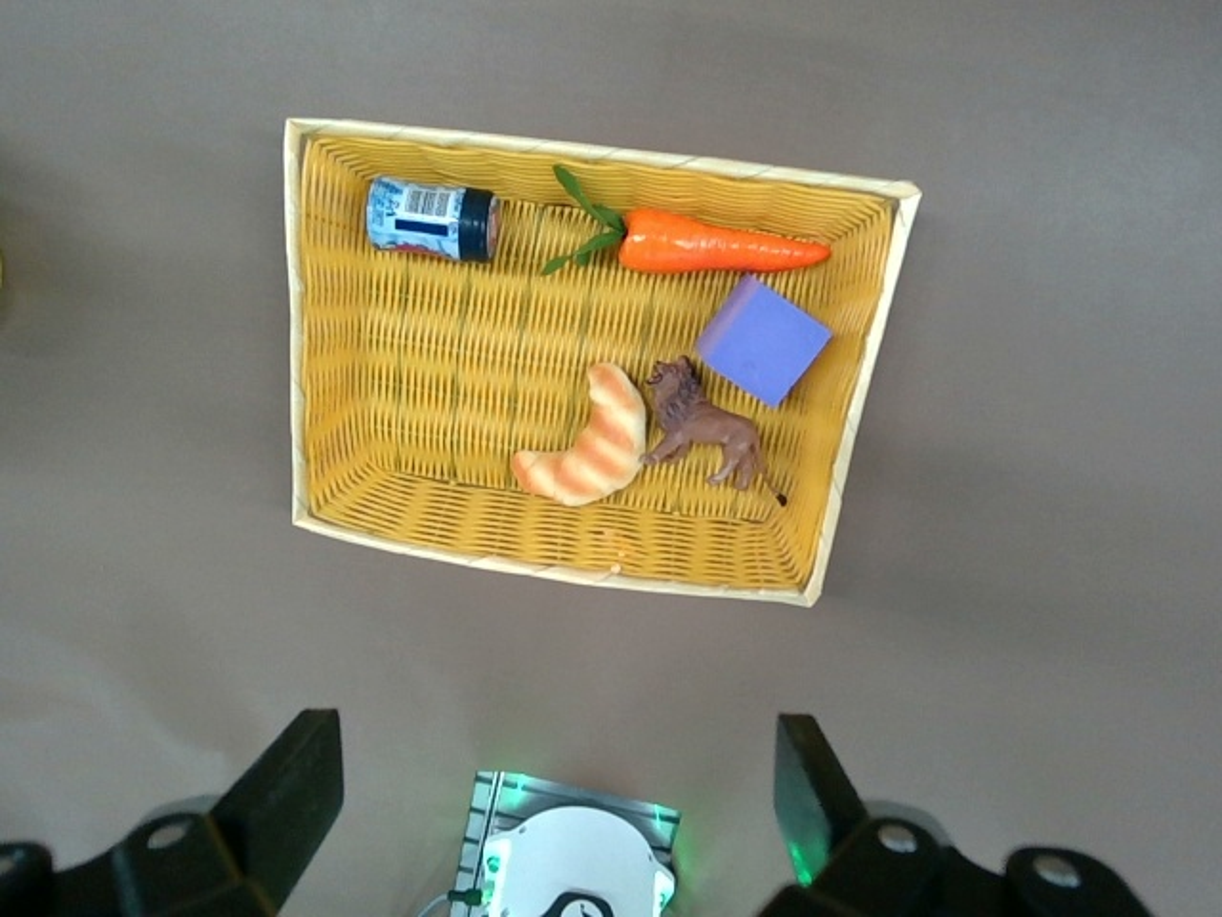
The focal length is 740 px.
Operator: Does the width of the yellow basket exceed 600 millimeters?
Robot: No
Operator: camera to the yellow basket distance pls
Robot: 551 millimeters
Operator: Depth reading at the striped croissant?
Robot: 528 millimeters
